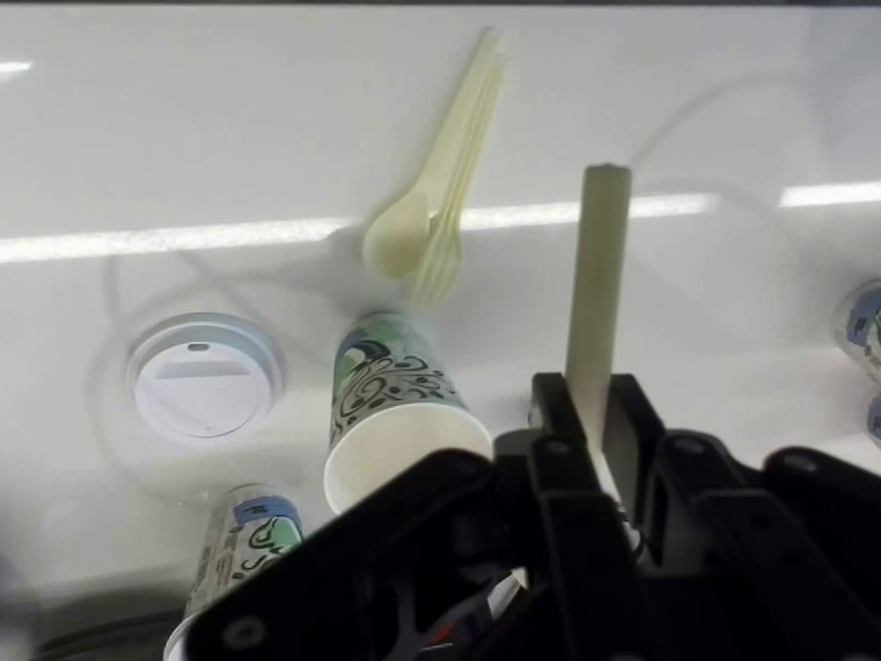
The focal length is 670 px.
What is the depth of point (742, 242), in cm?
45.1
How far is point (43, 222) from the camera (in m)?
0.344
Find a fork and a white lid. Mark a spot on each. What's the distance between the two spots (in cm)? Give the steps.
Fork: at (436, 274), depth ≈ 40.9 cm
White lid: at (203, 365), depth ≈ 38.9 cm
Offset in the image plane ≈ 14.4 cm
Depth offset = 40.9 - 38.9 = 2.0 cm
Distance = sqrt(offset in the image plane^2 + depth offset^2) = sqrt(14.4^2 + 2.0^2) = 14.5 cm
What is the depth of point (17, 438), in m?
0.403
